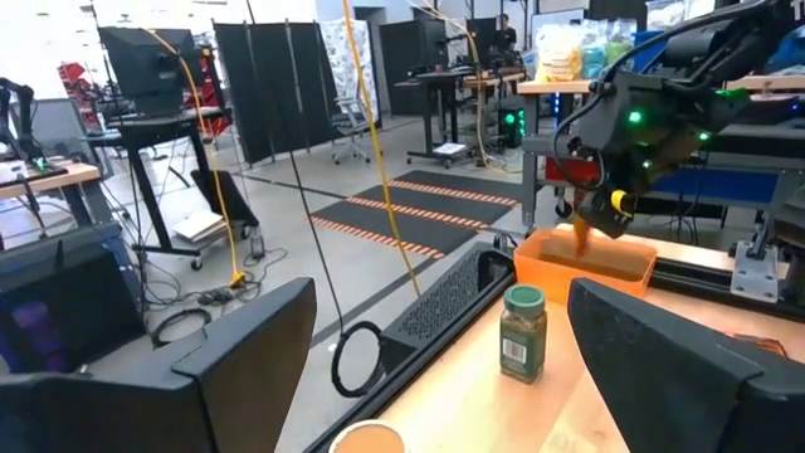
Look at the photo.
A grasp on the green-lidded jar at pixel (x=523, y=318) requires a jaw opening of about 4.9 centimeters.
The distance between the camera and the green-lidded jar at pixel (x=523, y=318) comes out to 44.7 centimeters.
End to end, the green-lidded jar at pixel (x=523, y=318) spans about 11.3 centimeters.
